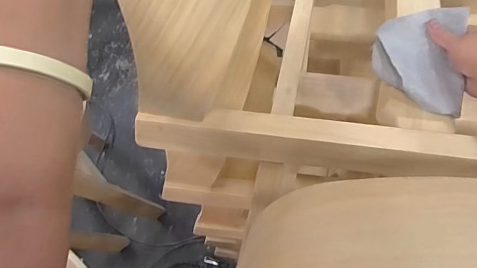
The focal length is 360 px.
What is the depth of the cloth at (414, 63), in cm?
42.9
